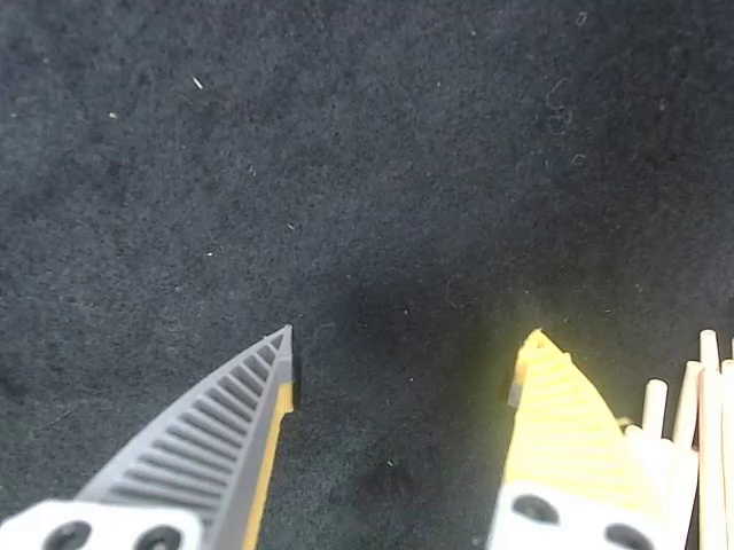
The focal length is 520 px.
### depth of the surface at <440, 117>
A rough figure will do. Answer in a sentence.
The z-distance from the camera to the surface at <440, 117> is 5 inches.

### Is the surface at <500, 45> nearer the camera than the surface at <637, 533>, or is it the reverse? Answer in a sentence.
Measured from the camera, the closer of the surface at <500, 45> and the surface at <637, 533> is the surface at <637, 533>.

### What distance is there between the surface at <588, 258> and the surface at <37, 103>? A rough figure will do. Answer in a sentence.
As the crow flies, the surface at <588, 258> to the surface at <37, 103> is 6 inches.

